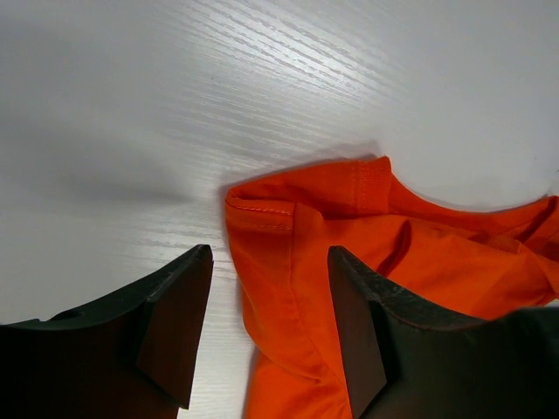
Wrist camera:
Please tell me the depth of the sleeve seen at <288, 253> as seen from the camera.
16.8 centimeters
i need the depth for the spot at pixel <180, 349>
10.5 centimeters
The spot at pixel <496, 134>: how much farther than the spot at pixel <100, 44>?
9.5 centimeters
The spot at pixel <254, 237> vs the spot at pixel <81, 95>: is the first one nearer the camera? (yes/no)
no
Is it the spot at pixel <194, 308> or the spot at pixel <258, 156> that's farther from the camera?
the spot at pixel <258, 156>
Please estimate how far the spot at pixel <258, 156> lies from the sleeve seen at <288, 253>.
5.0 centimeters
